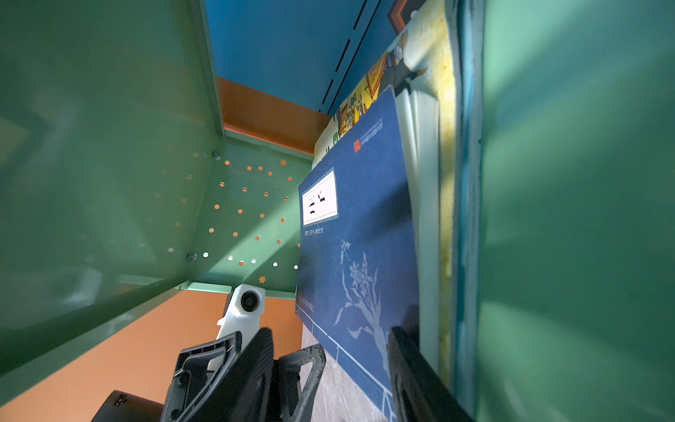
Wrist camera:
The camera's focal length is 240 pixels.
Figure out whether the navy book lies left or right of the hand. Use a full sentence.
Aligning the TCP with the navy book requires a shift to the right.
